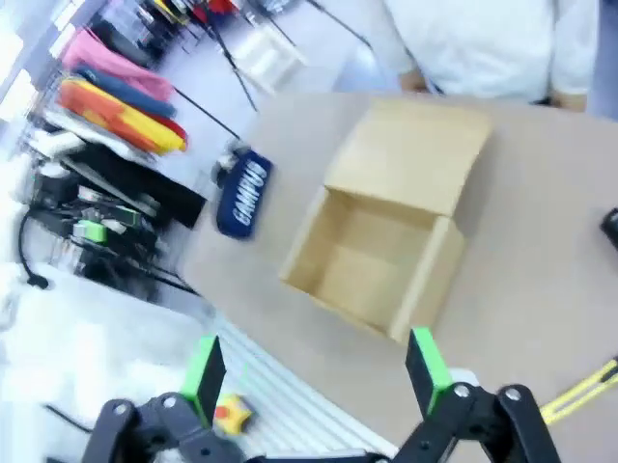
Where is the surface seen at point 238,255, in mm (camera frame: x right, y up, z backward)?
(-171, -41, -811)

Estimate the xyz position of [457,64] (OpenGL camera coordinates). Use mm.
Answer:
(277, 329, -563)

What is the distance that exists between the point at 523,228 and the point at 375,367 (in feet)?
1.013

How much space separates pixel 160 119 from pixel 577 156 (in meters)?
1.853

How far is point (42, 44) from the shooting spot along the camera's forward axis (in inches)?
147.14

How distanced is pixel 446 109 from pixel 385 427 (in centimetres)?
51.3

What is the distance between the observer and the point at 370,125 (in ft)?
1.956

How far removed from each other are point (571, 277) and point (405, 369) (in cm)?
27.5

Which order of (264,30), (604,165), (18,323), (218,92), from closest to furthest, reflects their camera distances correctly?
(604,165) → (18,323) → (264,30) → (218,92)

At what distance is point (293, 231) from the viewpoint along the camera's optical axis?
0.726m

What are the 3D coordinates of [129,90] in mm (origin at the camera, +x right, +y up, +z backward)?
(-941, 771, -1538)

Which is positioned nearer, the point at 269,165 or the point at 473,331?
the point at 473,331

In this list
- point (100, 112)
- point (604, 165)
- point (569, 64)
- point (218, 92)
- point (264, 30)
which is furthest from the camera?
point (218, 92)

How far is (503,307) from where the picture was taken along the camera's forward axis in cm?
42.4

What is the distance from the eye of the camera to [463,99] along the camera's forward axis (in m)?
0.578

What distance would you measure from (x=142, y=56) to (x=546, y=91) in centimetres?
195.4

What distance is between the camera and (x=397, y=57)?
0.652 m

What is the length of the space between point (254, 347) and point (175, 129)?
55.26 inches

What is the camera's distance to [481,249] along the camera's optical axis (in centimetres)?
47.3

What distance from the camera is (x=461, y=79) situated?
23.27 inches

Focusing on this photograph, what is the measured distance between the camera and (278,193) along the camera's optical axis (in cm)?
79.7

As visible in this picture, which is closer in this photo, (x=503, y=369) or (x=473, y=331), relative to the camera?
(x=503, y=369)

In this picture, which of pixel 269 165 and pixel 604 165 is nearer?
pixel 604 165
